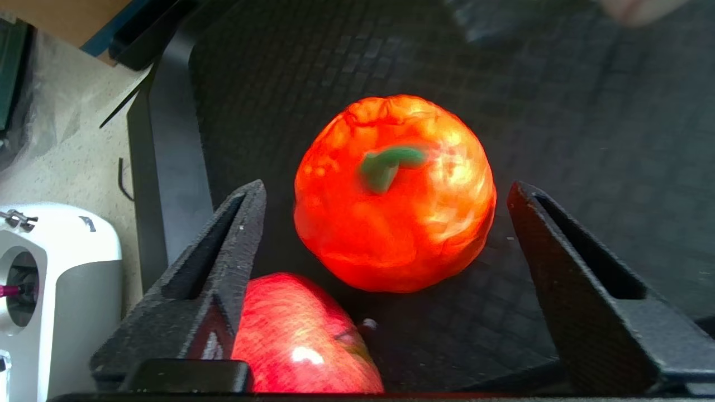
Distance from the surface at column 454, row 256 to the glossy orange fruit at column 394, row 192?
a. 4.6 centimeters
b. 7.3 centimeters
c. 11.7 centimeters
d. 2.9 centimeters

d

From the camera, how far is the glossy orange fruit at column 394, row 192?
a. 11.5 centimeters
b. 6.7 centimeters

a

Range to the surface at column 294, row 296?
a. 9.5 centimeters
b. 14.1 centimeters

b

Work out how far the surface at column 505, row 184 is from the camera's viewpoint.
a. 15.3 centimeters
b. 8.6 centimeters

a

